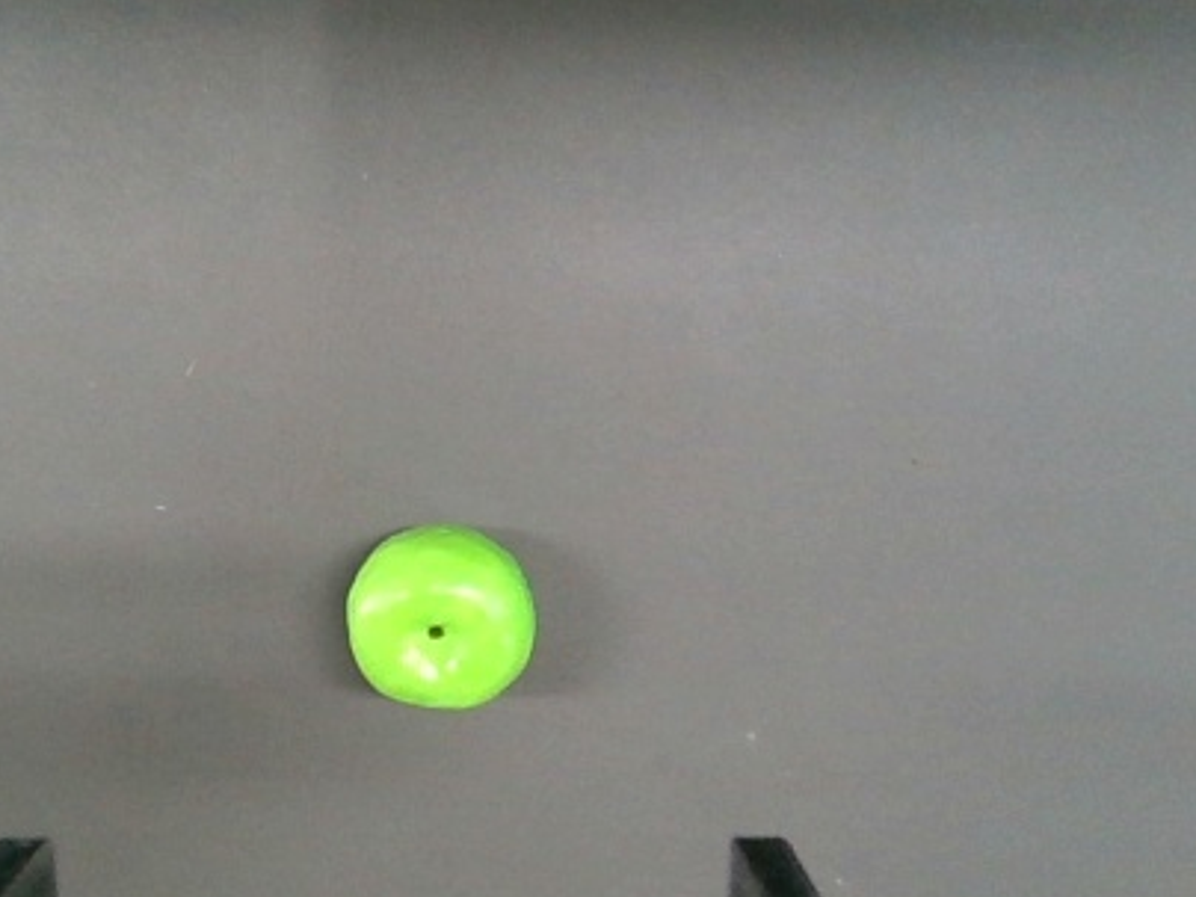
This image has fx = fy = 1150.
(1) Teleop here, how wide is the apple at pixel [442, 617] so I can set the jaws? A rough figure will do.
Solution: My estimate is 8 cm.
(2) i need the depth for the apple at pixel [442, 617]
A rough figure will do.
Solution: It's 46 cm away.
